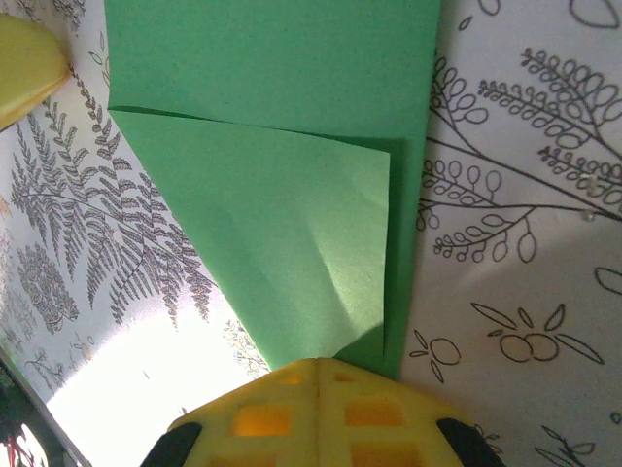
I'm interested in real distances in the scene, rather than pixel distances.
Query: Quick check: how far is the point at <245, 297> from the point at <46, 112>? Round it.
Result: approximately 12 cm
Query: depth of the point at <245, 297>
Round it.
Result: approximately 10 cm
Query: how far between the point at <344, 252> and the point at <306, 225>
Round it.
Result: approximately 1 cm
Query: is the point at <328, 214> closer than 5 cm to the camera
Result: no
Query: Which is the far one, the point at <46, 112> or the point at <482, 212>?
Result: the point at <46, 112>
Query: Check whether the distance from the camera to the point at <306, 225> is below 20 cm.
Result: yes
